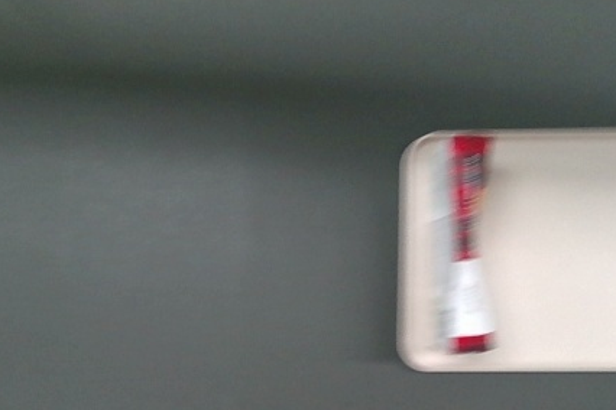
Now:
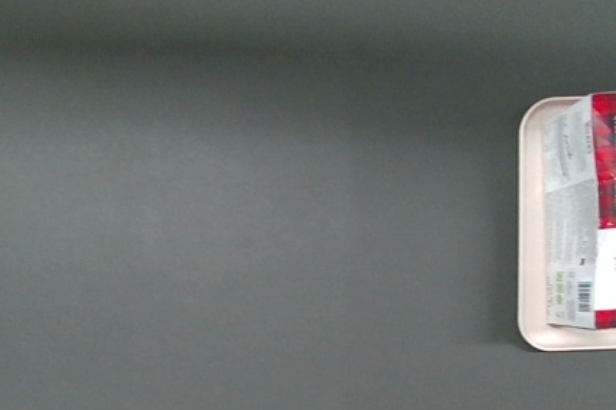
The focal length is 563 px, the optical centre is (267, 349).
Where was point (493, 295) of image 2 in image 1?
[377, 316]
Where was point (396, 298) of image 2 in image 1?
[287, 316]
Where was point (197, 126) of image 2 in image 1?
[106, 152]
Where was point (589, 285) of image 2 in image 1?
[454, 311]
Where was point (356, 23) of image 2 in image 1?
[253, 62]
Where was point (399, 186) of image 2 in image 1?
[291, 213]
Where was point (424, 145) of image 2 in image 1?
[314, 175]
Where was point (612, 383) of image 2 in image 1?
[489, 403]
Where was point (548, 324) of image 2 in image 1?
[427, 346]
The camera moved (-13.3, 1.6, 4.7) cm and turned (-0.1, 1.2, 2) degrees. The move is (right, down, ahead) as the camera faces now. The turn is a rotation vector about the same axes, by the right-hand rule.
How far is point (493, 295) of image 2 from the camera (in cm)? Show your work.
Same point in image 1: (377, 316)
Lens distortion: small
With the camera's turn undone = (377, 316) rotated by (0.1, -1.2, -2) degrees = (364, 312)
Shift in x = 364 - 493 = -129 px
Pixels from centre = 364 - 267 = 97 px
Depth = (focal length · move right - pixels from centre · move ahead) / shift = (563 · (-13.3) - 97 · 4.7) / (-129) = (-7487.9 - 455.9) / (-129) = -7943.8 / (-129) = 61.6 cm
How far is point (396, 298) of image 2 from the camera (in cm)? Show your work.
Same point in image 1: (287, 316)
Lens distortion: small
With the camera's turn undone = (287, 316) rotated by (0.1, -1.2, -2) degrees = (274, 315)
Shift in x = 274 - 396 = -122 px
Pixels from centre = 274 - 267 = 7 px
Depth = (focal length · move right - pixels from centre · move ahead) / shift = (563 · (-13.3) - 7 · 4.7) / (-122) = (-7487.9 - 32.9) / (-122) = -7520.8 / (-122) = 61.6 cm
